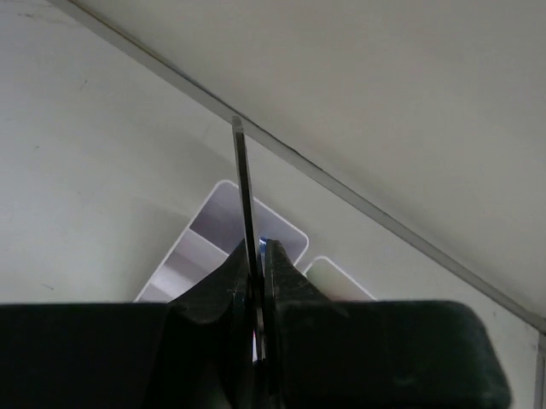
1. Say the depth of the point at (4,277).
12.1 inches
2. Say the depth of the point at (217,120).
17.2 inches
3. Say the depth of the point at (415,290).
19.6 inches
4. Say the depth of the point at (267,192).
17.4 inches
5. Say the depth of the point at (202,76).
17.0 inches
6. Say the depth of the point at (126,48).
16.7 inches
